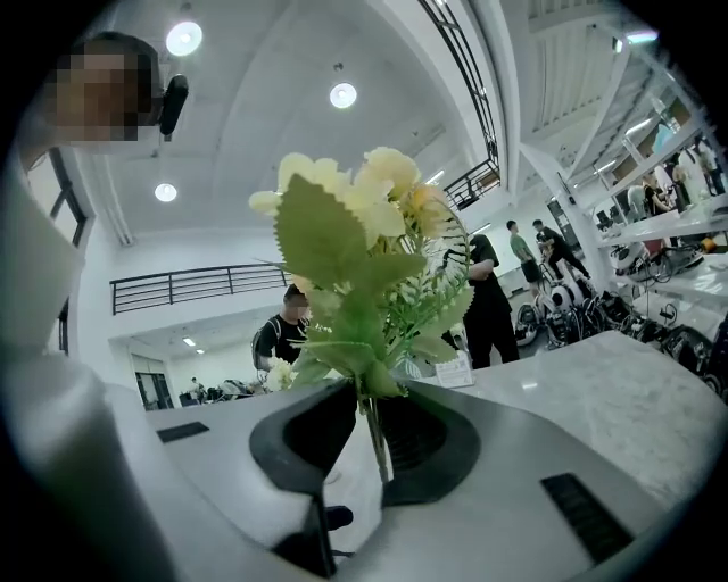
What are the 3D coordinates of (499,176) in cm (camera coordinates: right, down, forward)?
(332.2, -295.0, 318.4)

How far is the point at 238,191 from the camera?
372.5cm

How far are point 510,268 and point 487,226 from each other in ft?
4.307

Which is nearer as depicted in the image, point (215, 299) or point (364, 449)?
point (364, 449)

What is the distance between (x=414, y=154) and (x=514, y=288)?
520.0 cm

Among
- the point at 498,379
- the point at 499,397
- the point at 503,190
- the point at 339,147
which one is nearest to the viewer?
the point at 499,397

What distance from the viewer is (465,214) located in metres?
4.082

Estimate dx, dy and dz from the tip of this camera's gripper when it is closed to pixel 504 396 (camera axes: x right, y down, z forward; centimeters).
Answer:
(35.5, 20.8, 22.3)

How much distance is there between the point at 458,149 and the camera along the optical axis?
13.349 ft

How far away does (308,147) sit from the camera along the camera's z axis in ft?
11.424

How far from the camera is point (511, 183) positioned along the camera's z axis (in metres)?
2.766

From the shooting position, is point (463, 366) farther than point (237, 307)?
No

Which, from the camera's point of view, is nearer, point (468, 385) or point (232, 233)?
point (468, 385)

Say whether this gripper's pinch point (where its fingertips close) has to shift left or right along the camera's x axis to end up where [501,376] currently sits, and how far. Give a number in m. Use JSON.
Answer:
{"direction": "right", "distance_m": 0.410}

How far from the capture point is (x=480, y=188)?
3.761 m

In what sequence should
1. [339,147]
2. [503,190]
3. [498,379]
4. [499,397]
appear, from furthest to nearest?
[339,147] > [503,190] > [498,379] > [499,397]

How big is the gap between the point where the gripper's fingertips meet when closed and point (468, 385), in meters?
0.536

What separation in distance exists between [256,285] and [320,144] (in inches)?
160.75

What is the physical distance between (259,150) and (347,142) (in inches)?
89.17

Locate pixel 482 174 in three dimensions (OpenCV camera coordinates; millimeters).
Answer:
(3129, -3253, 3600)

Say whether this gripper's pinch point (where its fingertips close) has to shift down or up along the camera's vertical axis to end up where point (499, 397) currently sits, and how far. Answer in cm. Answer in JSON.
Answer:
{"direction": "down", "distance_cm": 21.3}

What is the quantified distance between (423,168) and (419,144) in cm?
81.2

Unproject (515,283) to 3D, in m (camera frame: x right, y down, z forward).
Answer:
(3.987, -0.274, 3.788)

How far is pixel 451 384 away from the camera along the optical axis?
49.8 centimetres

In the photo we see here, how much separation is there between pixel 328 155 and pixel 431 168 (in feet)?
11.020

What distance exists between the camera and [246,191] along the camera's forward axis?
12.703ft

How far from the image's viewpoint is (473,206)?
152.66 inches
